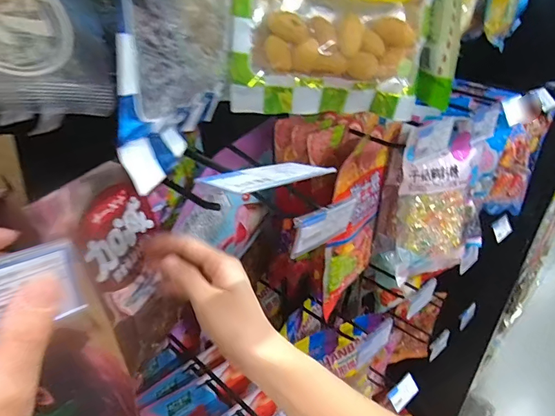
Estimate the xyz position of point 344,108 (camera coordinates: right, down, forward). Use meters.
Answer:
(0.064, -0.090, 0.384)

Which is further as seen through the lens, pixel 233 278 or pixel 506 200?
pixel 506 200

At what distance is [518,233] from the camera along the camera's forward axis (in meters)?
1.004

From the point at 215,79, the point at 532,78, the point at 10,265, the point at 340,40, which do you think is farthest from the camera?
the point at 532,78

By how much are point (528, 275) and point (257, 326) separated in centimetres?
117.7

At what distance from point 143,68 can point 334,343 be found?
0.522 metres

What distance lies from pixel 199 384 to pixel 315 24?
43.5 centimetres

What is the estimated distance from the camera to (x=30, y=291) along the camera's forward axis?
0.188 metres

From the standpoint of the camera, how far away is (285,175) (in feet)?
0.847

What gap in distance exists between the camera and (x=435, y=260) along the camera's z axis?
0.648 metres

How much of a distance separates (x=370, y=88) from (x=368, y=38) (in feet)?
0.133

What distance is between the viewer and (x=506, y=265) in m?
1.071

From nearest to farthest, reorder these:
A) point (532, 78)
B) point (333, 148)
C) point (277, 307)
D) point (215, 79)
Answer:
point (215, 79), point (333, 148), point (277, 307), point (532, 78)

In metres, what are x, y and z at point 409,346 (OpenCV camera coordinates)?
(0.420, 0.441, 1.236)

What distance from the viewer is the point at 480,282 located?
1.118 metres

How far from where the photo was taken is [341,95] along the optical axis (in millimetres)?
373

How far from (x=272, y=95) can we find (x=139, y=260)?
0.628 ft

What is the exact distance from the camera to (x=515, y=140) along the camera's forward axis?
0.858 metres

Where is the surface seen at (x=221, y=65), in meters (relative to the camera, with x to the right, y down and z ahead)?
(-0.037, -0.100, 0.311)

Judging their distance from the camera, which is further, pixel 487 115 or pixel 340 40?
pixel 487 115

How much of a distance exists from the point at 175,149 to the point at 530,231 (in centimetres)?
102.5

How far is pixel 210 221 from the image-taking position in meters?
0.498
